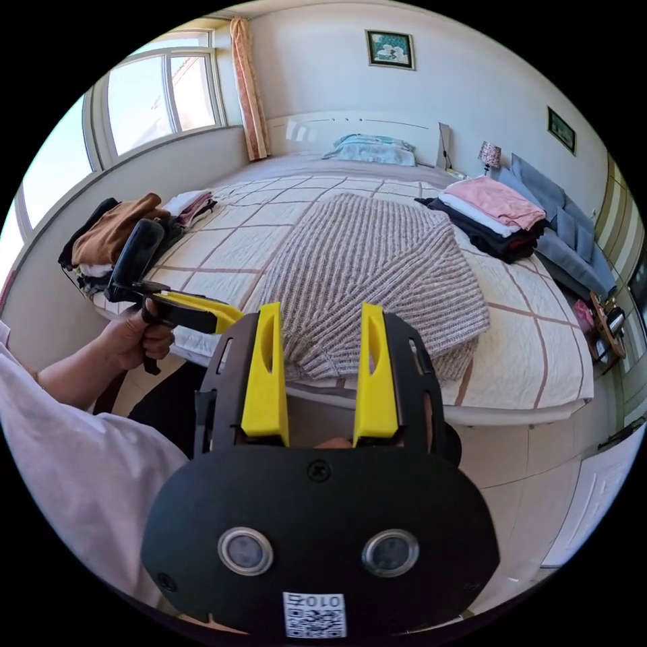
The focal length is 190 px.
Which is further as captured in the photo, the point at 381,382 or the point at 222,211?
the point at 222,211

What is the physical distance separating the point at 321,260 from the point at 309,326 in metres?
0.08

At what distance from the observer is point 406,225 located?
0.24 m

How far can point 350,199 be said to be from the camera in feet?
0.93

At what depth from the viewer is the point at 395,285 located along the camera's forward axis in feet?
0.67

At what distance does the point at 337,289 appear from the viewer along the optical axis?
216 mm

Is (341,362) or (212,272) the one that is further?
(212,272)

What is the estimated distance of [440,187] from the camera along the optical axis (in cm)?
72.5

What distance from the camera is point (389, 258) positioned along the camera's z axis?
216 mm

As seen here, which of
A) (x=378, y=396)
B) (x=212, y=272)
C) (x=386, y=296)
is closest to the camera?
(x=378, y=396)

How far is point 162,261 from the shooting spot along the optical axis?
16.95 inches

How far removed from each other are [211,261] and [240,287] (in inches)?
6.01

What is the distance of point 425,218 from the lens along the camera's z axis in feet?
0.83

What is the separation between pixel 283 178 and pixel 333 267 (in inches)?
40.25

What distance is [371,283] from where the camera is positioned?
21.0 centimetres

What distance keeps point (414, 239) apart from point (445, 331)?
0.14 metres

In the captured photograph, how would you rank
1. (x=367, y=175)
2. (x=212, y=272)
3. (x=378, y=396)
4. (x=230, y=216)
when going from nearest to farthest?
(x=378, y=396), (x=212, y=272), (x=230, y=216), (x=367, y=175)

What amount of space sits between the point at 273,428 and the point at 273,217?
23.62 inches

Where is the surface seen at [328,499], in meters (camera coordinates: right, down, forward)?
(0.001, 0.045, 0.038)

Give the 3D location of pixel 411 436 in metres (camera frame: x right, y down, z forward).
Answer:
(0.031, 0.037, 0.056)

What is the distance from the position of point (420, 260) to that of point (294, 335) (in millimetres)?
185

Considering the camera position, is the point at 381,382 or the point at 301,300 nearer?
the point at 381,382

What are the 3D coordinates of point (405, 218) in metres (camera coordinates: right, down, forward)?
(0.129, -0.179, 0.250)
